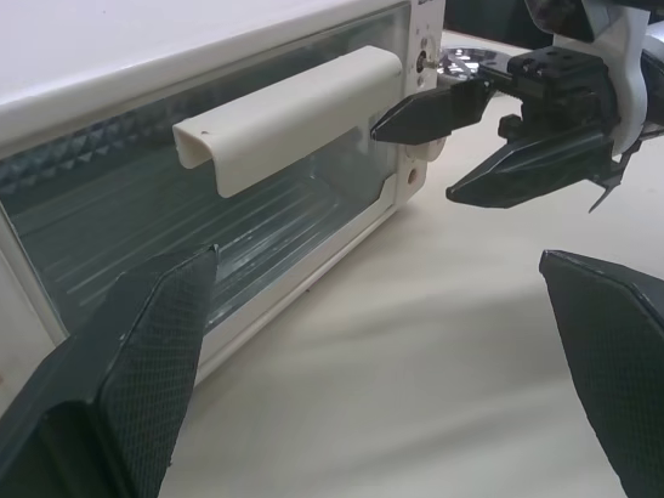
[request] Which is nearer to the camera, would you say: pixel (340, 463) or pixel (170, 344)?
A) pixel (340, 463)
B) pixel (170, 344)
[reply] B
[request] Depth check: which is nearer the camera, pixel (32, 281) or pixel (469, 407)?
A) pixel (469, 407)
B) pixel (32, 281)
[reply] B
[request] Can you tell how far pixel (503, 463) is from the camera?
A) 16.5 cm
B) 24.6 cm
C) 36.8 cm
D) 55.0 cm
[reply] B
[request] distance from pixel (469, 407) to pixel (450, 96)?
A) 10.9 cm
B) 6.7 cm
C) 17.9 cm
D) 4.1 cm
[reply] C
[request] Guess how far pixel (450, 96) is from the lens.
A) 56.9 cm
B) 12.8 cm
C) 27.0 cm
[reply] C
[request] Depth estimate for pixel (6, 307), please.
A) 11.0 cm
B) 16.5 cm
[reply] B
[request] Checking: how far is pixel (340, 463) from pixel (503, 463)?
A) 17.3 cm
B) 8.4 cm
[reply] B
